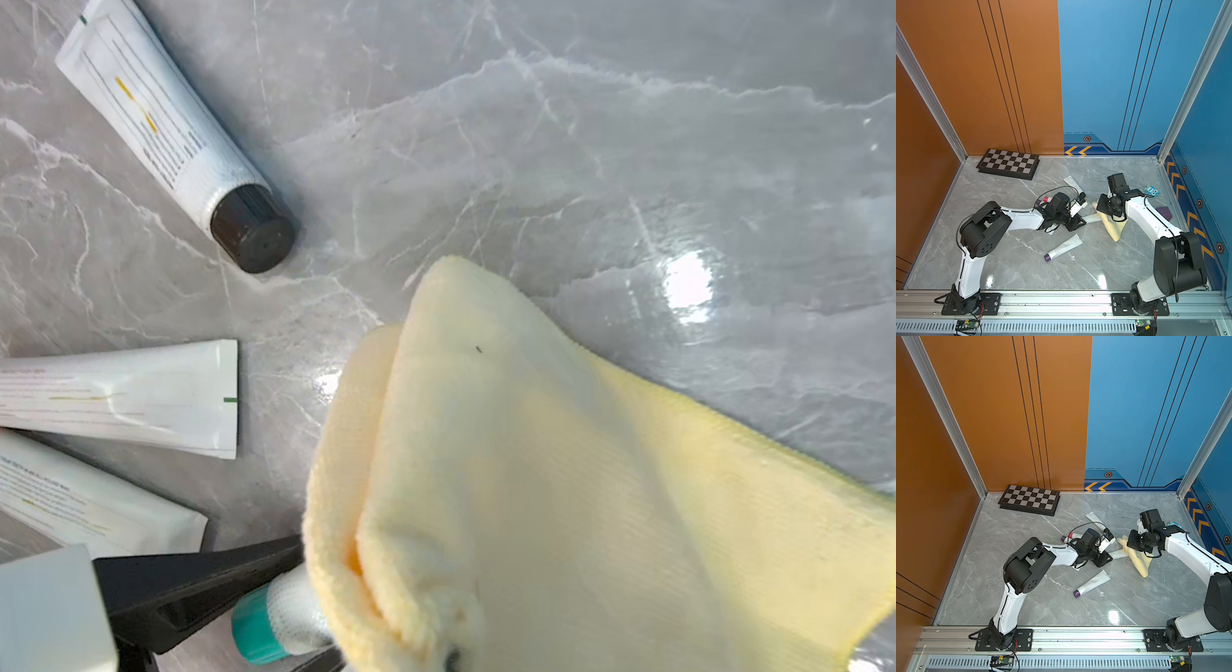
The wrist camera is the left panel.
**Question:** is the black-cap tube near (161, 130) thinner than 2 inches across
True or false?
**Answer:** True.

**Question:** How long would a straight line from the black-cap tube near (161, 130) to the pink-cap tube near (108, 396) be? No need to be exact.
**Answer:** 4 inches.

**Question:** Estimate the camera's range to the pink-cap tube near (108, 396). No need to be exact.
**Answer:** 10 inches.

